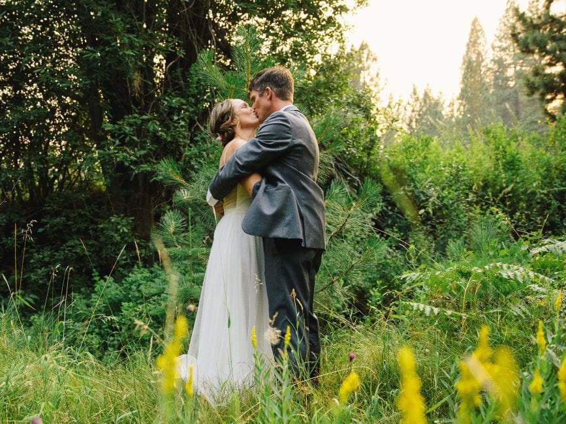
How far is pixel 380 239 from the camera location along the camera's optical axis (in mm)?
3546

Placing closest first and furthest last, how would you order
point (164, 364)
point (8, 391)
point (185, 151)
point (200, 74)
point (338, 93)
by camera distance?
point (164, 364), point (8, 391), point (200, 74), point (185, 151), point (338, 93)

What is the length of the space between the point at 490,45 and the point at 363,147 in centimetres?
3317

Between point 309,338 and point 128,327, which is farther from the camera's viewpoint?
point 128,327

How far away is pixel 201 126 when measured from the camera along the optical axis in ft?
17.9

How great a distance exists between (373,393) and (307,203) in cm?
95

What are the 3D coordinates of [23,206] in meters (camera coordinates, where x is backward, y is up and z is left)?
(-6.13, 0.07, 3.38)

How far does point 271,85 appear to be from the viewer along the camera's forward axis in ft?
8.29

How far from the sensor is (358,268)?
352cm

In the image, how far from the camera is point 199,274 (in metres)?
3.59

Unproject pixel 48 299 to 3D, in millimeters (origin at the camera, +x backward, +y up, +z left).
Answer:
(-5465, -1016, 2714)

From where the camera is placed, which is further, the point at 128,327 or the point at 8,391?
the point at 128,327

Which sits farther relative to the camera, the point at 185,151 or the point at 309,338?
the point at 185,151

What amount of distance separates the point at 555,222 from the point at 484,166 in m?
1.33

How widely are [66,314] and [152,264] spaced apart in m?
1.07

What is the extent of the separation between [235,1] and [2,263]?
4.56 m

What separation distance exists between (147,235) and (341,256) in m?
3.01

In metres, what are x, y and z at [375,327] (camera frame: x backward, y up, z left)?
(-3.51, -0.82, -0.65)

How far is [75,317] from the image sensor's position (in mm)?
4518

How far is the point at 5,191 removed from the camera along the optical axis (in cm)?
564

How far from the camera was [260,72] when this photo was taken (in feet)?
8.60

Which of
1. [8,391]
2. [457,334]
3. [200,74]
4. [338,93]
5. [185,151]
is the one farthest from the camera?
[338,93]

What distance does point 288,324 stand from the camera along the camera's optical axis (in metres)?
2.20
